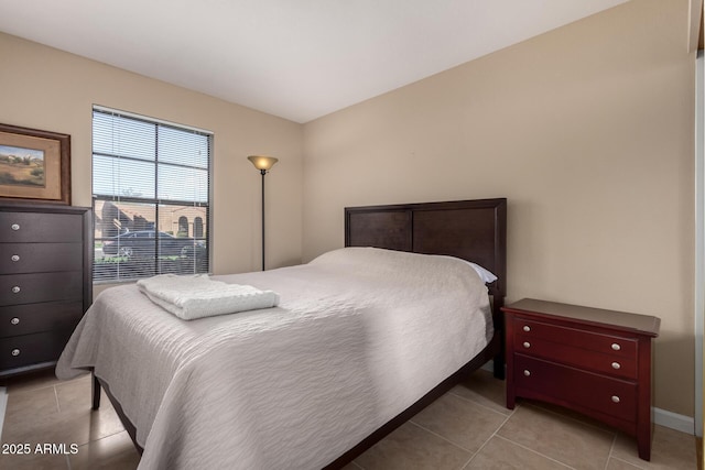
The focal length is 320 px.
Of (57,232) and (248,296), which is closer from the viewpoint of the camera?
(248,296)

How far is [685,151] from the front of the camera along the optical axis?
1771 mm

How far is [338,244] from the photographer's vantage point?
12.5 ft

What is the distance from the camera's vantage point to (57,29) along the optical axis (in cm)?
228

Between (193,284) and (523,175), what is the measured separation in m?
2.36

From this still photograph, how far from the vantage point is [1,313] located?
2.13 meters

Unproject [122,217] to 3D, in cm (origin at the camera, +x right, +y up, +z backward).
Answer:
(-214, 16, -296)

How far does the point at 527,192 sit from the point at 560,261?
0.54 m

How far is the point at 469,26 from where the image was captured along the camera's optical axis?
2211 millimetres

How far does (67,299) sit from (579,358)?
11.2ft

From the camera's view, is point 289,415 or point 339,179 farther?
point 339,179

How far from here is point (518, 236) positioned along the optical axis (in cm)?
240

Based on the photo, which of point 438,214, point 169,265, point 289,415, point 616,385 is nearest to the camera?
point 289,415

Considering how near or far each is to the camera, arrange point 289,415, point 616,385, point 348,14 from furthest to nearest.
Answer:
point 348,14 → point 616,385 → point 289,415

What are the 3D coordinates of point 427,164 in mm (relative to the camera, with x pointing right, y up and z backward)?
(702, 656, -2961)

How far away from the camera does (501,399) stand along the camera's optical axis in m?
2.10

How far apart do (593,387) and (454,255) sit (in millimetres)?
1209

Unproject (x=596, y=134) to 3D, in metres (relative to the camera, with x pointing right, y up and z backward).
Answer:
(1.58, 0.65, -2.06)

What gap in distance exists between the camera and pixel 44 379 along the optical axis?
2.35 meters

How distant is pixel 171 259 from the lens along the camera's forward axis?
3248mm

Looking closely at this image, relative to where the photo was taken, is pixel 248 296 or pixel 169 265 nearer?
pixel 248 296

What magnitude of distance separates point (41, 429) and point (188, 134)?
8.76ft

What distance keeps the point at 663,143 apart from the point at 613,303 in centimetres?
98
